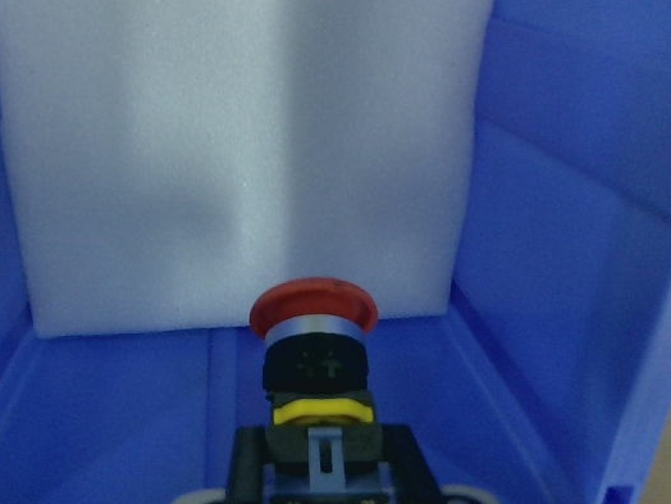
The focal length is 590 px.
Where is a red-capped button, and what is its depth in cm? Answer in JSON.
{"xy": [307, 295], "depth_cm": 16.4}
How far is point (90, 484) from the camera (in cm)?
20.2
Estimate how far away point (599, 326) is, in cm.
17.2
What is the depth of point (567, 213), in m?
0.184
